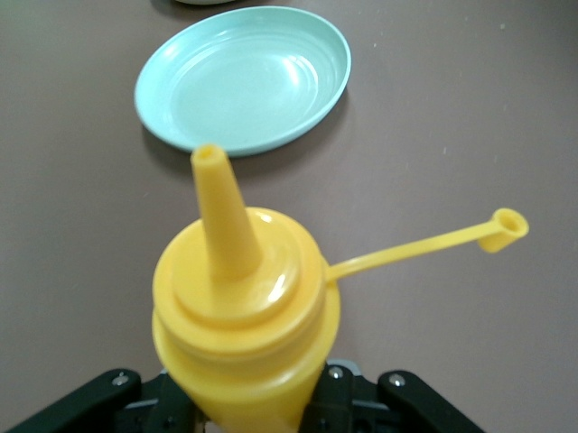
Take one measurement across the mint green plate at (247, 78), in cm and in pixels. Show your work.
Real size ≈ 19.5 cm
Opposite edges: (137, 111), (349, 53)
Apparent size = √((349 − 137)² + (111 − 53)²) = 220 px
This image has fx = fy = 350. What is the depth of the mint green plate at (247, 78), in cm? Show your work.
Distance = focal length × real size / apparent size = 350 × 19.5 / 220 = 31.0 cm
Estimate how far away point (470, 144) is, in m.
0.274
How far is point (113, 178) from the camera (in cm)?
30.3
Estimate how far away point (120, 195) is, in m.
0.292
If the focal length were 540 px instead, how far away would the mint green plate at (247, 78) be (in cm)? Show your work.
Distance = focal length × real size / apparent size = 540 × 19.5 / 220 = 47.9 cm
